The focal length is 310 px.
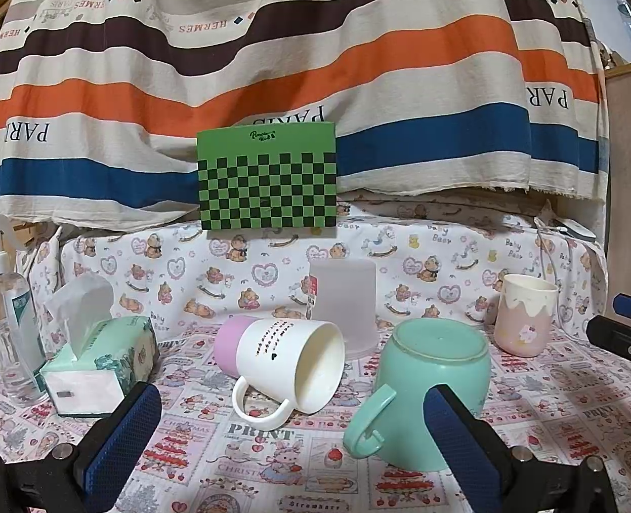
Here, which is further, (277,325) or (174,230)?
(174,230)

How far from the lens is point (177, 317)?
42.5 centimetres

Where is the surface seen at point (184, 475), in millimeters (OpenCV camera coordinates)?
(-90, 151, 163)

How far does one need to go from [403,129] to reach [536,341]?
33.7cm

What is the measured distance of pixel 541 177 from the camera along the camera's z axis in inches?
16.53

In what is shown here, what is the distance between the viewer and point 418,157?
417 mm

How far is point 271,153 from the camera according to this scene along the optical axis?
1.200 feet

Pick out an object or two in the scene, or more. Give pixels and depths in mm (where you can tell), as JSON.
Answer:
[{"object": "spray bottle", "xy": [8, 311]}, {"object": "frosted plastic cup", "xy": [345, 306], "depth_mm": 358}, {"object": "teal mug", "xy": [411, 389], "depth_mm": 174}, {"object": "tissue box", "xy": [99, 367], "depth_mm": 209}, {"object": "green checkered box", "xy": [267, 177], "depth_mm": 373}]

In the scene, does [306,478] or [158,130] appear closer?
[306,478]

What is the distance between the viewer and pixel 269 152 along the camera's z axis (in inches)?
14.39

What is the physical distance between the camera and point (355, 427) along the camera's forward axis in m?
0.18

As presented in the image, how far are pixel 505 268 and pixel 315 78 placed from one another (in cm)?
42.3

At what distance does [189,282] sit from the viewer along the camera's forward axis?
0.42 m

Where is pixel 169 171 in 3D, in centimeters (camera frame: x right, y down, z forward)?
(-22.0, -13.7, 43.0)

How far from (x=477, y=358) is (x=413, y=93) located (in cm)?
37.1

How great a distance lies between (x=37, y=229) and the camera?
0.42m

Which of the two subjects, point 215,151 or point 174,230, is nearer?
point 215,151

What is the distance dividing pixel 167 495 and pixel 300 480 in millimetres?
93
